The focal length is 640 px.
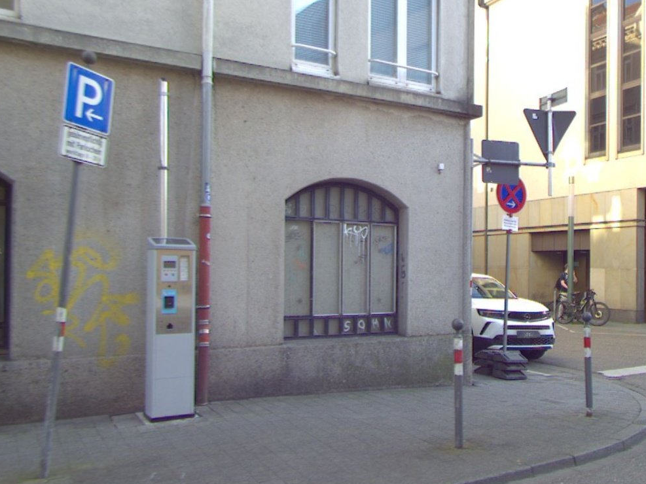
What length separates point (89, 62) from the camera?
16.1 ft

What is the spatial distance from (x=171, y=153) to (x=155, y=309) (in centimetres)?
167

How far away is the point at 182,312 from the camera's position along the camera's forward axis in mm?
6295

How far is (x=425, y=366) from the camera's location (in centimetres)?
824

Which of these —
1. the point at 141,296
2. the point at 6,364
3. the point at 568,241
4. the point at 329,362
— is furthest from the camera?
the point at 568,241

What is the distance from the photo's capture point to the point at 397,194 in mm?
8232

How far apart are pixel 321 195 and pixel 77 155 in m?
3.55

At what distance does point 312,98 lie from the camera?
771cm

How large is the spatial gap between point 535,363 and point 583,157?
13224 mm

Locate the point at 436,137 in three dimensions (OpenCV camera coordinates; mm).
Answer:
(1507, -1339, 8484)

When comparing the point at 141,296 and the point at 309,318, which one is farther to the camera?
the point at 309,318

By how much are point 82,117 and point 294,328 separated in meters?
3.68

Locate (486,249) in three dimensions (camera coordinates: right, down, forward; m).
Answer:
(6.76, 0.30, 26.07)

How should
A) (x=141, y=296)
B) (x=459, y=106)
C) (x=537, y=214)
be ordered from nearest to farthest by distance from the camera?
(x=141, y=296), (x=459, y=106), (x=537, y=214)

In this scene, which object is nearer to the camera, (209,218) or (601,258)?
(209,218)

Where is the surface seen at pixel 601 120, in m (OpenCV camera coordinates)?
(9.20, -3.86, 20.68)

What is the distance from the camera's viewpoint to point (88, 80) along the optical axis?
196 inches

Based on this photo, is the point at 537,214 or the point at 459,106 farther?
the point at 537,214

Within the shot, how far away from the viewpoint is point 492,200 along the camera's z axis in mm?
9493

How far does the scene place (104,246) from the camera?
21.8 feet

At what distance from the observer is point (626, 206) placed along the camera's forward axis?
19.8 meters

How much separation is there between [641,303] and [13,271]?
18647mm

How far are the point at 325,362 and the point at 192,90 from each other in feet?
10.9
